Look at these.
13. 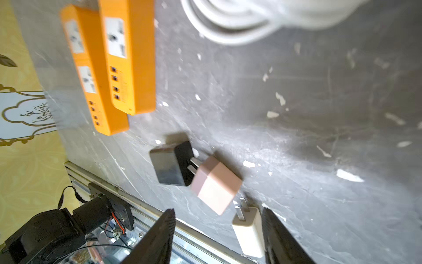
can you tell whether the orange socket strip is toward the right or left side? Left
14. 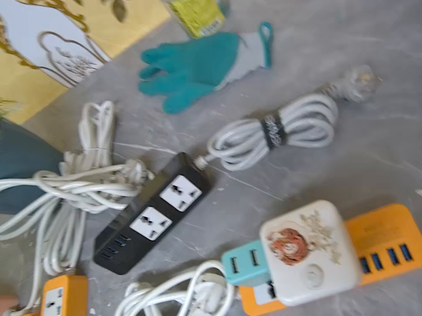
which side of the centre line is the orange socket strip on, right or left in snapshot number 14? Right
